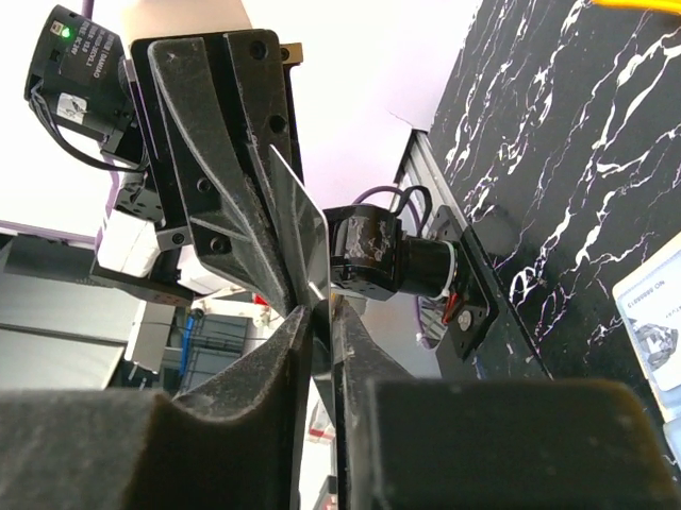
### From the camera's point of view, how much farther is point (x=385, y=324) than point (x=145, y=236)?
25.6 cm

### Is point (x=256, y=255) nearer the camera than point (x=57, y=62), or is it the reverse?
Point (x=256, y=255)

### How far is it from point (x=145, y=236) over to point (x=256, y=255)?
31.1 cm

### Of point (x=264, y=434) and point (x=92, y=102), which lies nearer to the camera?
Point (x=264, y=434)

